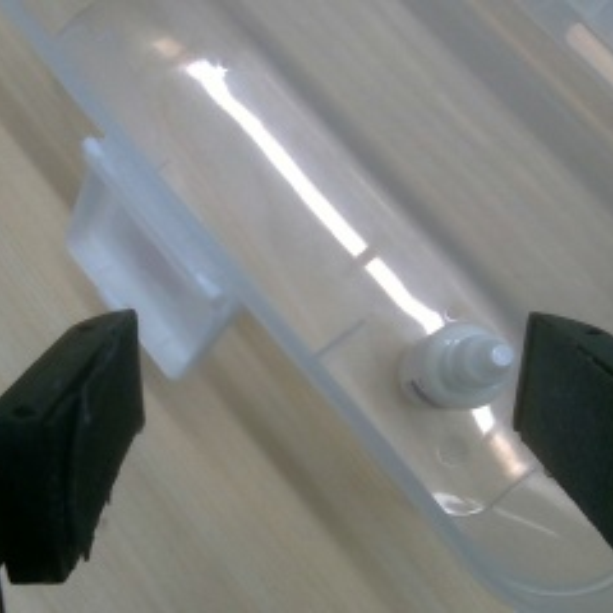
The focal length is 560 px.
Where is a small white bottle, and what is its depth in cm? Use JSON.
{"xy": [461, 361], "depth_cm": 17.9}
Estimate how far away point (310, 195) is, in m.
0.262
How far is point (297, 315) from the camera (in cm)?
25.2
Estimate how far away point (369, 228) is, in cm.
25.8
